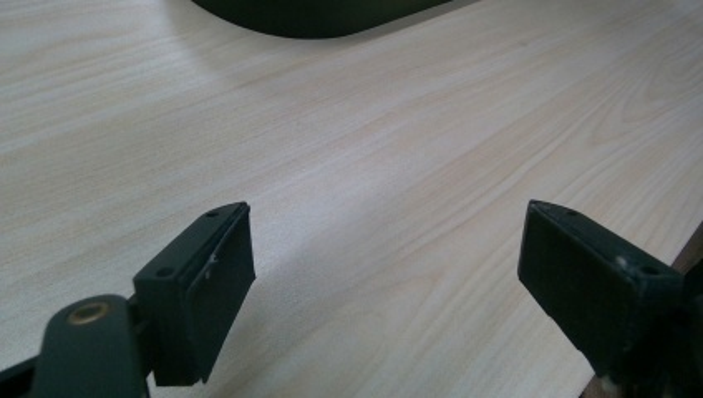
Prompt: From where this photo was taken, how far away is the spot at pixel <430, 226>, in cm? Digits only.
Response: 16.1

Prompt: How far from the camera would you say the spot at pixel <128, 156> is, in cm? Digits only.
Response: 14.1

Prompt: Which of the spot at pixel <428, 337> and the spot at pixel <584, 332> is at the greater distance from the camera?
Response: spot at pixel <428, 337>

Prompt: How far is the spot at pixel <483, 163> from me, looking through this camera, in cm? Digits only.
Response: 18.6

Prompt: If I'm looking through this camera, how far away is the spot at pixel <620, 68>, in cm? Digits only.
Response: 26.0

